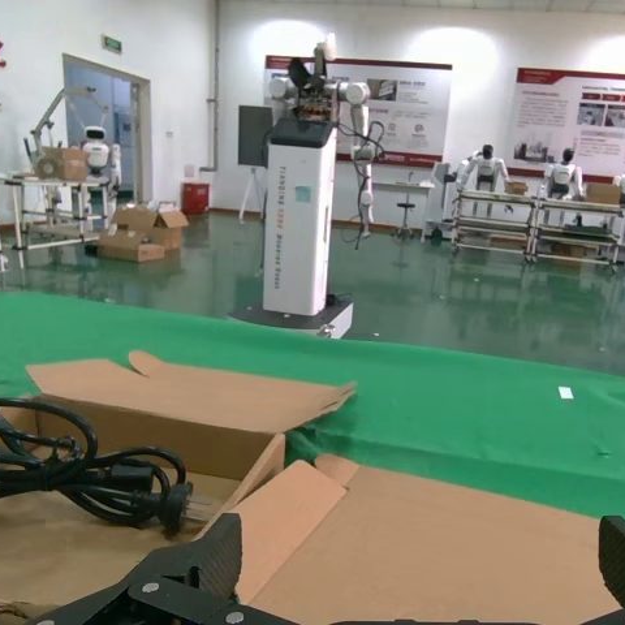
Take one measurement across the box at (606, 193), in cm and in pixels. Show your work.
Physical size ≈ 34.8 cm
Edges: (587, 192), (620, 195)
Size in the image = √((620 - 587)² + (195 - 192)²) = 33 px
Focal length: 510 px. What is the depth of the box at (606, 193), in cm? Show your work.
Depth = focal length · physical size / size in the image = 510 · 34.8 / 33 = 537.8 cm
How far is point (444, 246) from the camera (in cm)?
611.9
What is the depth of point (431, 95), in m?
6.186
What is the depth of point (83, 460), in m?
0.371
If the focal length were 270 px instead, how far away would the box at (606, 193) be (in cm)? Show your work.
Depth = focal length · physical size / size in the image = 270 · 34.8 / 33 = 284.7 cm
